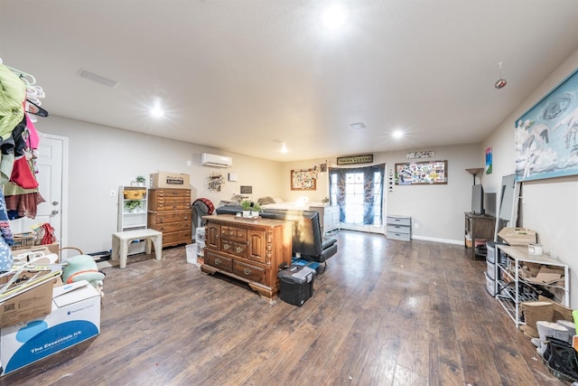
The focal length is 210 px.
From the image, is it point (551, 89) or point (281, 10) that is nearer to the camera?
point (281, 10)

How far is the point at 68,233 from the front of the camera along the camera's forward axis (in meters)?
3.59

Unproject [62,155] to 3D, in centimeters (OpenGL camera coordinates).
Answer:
(-376, 63, -350)

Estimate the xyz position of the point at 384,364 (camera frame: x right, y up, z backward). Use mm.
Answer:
(701, -1262, -1545)

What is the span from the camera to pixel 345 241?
211 inches

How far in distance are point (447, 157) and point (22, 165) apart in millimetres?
7064

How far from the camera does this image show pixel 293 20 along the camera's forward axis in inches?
57.9

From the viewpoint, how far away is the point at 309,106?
2.94 meters

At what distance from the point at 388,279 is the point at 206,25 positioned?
3555 mm

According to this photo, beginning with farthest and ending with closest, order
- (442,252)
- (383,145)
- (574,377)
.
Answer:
1. (383,145)
2. (442,252)
3. (574,377)

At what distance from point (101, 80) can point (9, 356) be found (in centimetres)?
251

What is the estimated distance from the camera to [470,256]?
4.12m

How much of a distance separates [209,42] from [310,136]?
9.91 feet

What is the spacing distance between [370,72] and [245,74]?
1.27 metres

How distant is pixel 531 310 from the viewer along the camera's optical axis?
184cm

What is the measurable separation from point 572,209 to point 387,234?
410cm

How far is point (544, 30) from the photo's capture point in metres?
1.56

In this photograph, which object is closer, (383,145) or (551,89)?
(551,89)

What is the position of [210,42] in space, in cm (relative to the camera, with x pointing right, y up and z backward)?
(-63, 122, -170)

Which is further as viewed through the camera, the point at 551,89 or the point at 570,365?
the point at 551,89

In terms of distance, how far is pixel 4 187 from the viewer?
5.65 ft

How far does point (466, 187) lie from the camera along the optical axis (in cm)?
507

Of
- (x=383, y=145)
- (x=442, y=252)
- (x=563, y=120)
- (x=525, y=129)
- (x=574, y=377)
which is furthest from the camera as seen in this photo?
(x=383, y=145)
